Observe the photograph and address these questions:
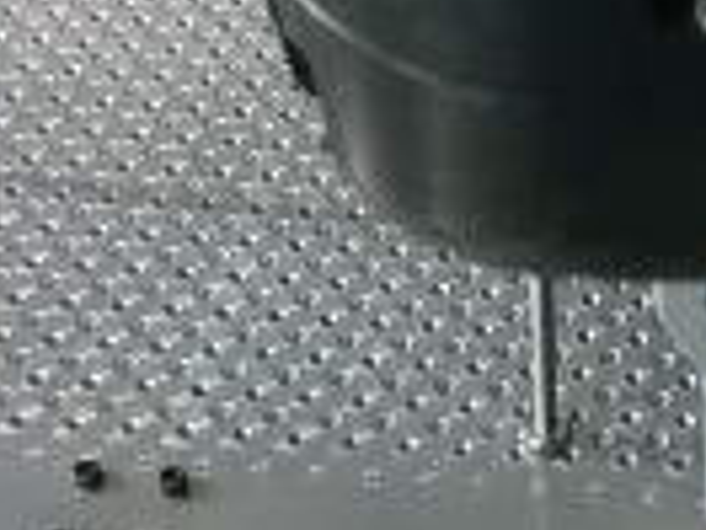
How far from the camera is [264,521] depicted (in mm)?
573

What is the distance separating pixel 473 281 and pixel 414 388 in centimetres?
6.1

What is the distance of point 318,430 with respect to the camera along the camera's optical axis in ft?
1.97

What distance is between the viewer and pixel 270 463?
59.3cm

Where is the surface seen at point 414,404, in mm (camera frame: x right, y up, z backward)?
(22, -51, -606)

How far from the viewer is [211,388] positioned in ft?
2.04

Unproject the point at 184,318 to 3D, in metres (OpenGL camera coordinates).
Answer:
(-0.064, -0.021, -0.649)

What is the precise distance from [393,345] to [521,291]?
0.06m

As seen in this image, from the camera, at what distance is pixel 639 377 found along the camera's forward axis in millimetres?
604

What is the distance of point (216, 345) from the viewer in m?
0.64

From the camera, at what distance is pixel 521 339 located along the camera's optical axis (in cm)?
62.3

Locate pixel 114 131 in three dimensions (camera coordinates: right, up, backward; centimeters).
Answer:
(-10.0, 5.7, -73.6)

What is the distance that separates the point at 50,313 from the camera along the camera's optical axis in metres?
0.66

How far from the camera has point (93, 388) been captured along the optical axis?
0.63 metres
